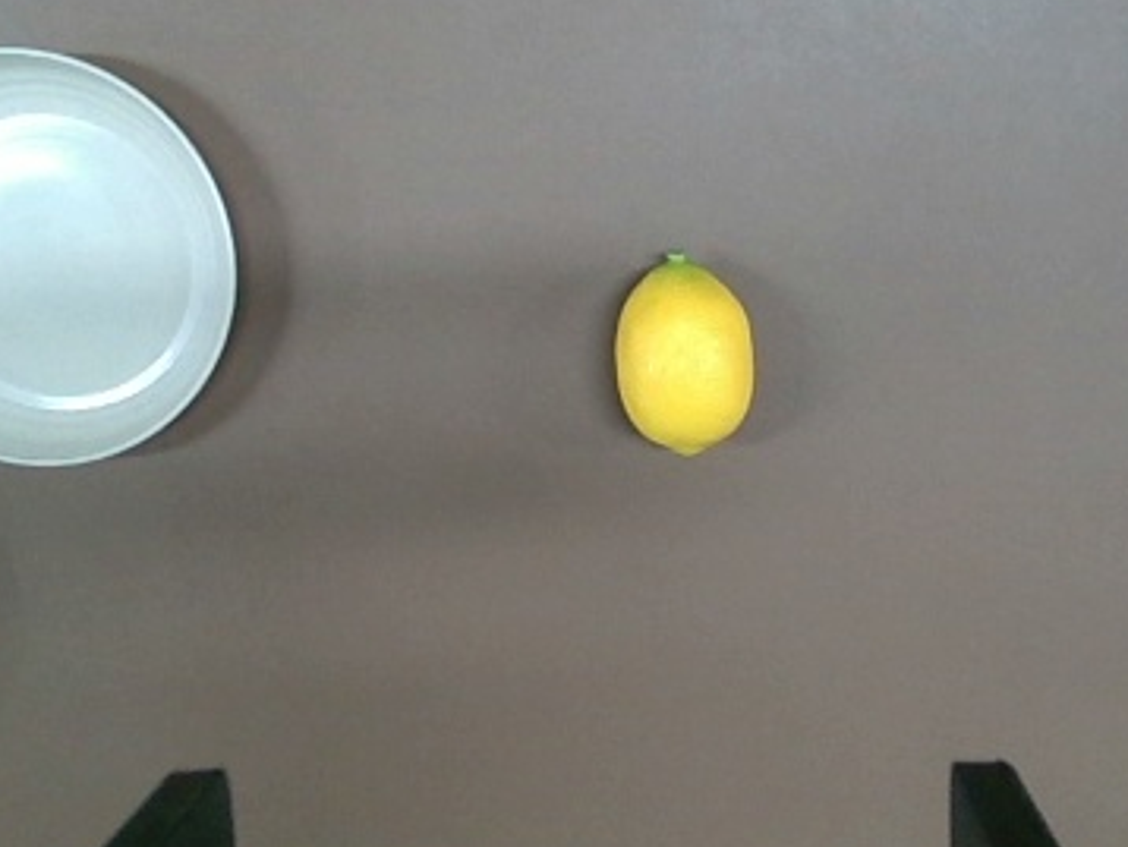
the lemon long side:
3.5 inches
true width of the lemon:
2.4 inches
